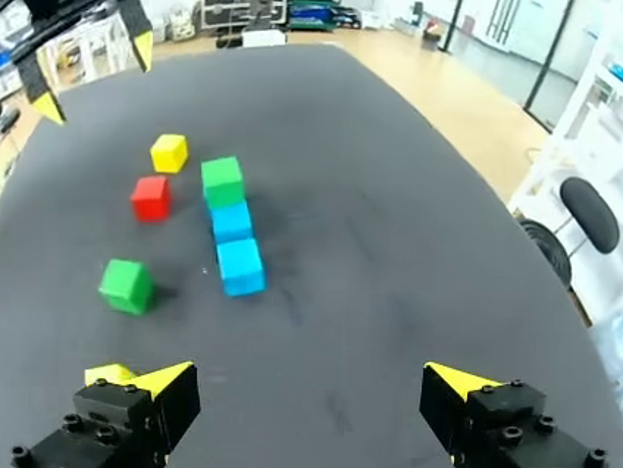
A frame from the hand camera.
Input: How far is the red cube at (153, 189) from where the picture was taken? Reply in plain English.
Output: Approximately 253 millimeters.
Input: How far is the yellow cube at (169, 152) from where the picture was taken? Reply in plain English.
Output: Approximately 287 millimeters.
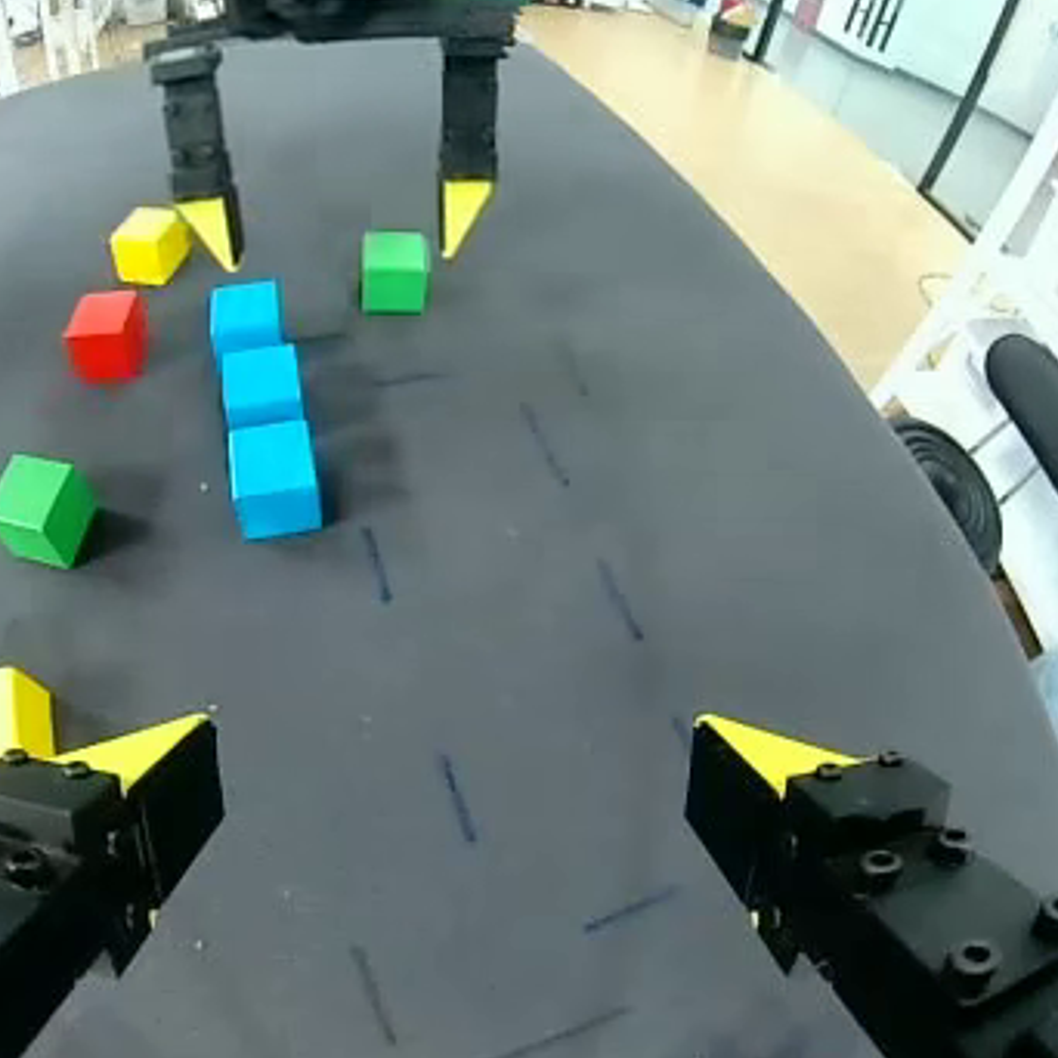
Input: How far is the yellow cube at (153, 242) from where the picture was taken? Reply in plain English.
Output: Approximately 285 millimeters.
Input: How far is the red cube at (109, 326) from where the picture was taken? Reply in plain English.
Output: Approximately 249 millimeters.
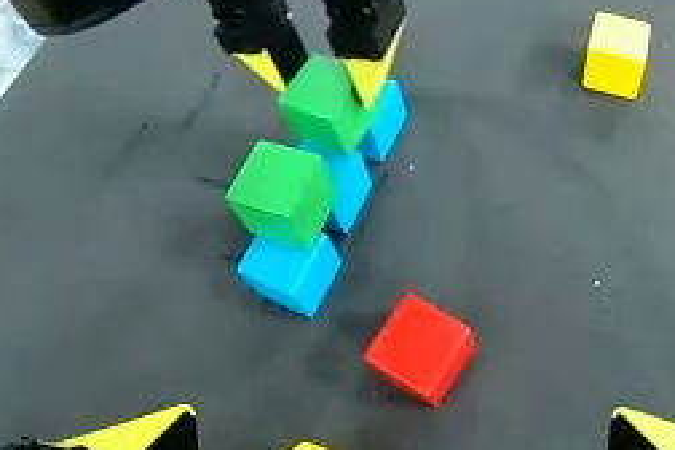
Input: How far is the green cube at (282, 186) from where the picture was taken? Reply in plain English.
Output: Approximately 215 millimeters.
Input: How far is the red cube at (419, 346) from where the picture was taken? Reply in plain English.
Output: Approximately 206 millimeters.
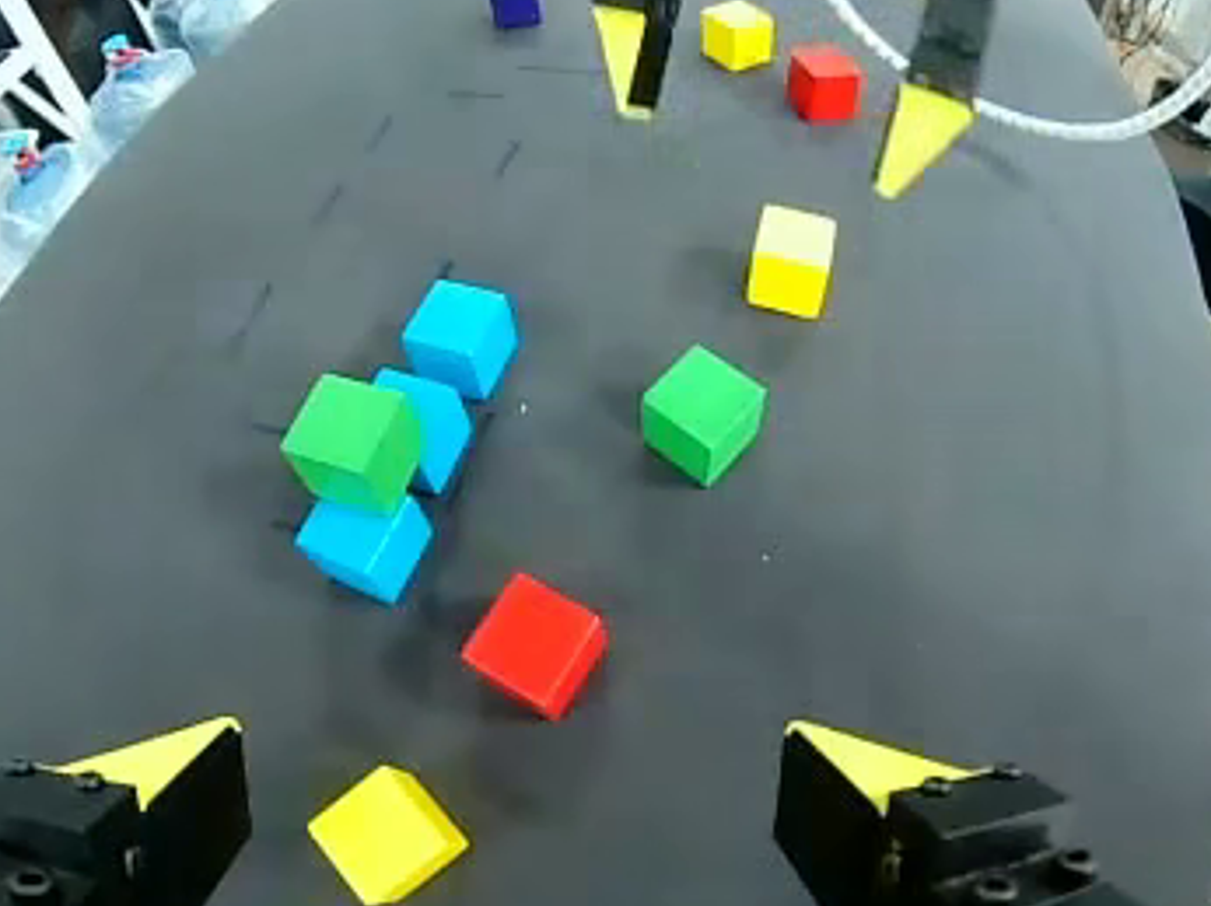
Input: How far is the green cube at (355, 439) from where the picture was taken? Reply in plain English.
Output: Approximately 213 millimeters.
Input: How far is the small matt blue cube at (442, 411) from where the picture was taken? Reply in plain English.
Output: Approximately 251 millimeters.
